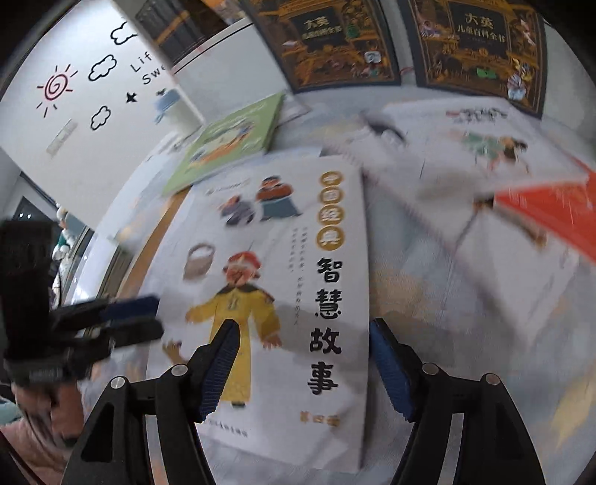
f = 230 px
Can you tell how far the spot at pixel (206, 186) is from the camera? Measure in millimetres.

250

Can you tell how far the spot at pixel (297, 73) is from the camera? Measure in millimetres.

293

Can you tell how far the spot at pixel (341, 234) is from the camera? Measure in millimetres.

150

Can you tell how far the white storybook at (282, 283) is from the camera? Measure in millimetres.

147

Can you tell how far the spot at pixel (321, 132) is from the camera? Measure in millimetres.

232

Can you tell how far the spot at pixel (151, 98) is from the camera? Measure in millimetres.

1068

